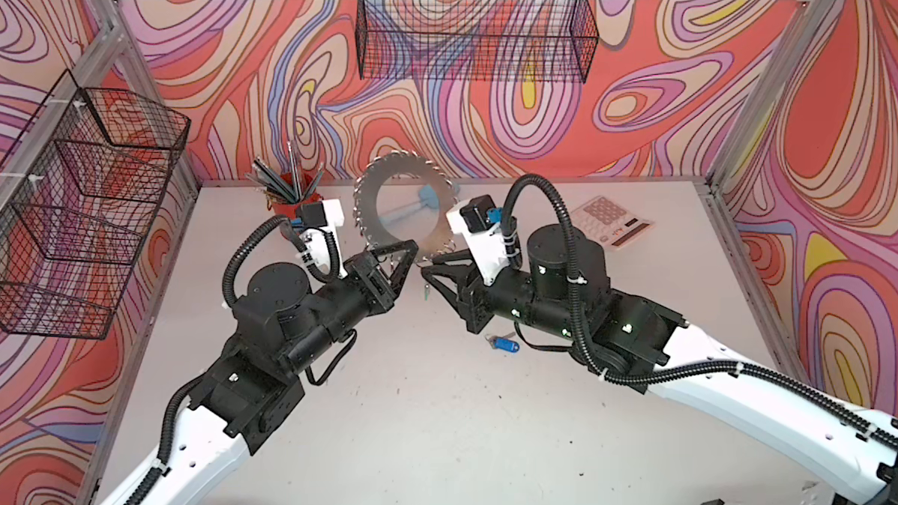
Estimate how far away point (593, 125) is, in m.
1.185
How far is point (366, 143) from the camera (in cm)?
120.5
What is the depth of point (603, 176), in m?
1.287
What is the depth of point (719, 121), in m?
1.181
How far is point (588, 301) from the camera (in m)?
0.519
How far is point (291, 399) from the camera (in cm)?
53.8
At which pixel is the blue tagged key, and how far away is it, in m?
(497, 342), 0.979 m
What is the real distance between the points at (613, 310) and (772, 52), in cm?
80.5
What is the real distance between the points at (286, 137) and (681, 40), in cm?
81.9
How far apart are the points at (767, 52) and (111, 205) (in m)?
1.245
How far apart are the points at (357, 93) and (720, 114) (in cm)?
76.4
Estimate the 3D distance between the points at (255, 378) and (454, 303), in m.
0.237
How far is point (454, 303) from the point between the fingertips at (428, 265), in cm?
6.5
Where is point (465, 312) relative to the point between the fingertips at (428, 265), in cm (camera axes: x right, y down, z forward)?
4.3, 5.1, -5.7
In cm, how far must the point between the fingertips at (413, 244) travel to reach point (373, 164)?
10.9
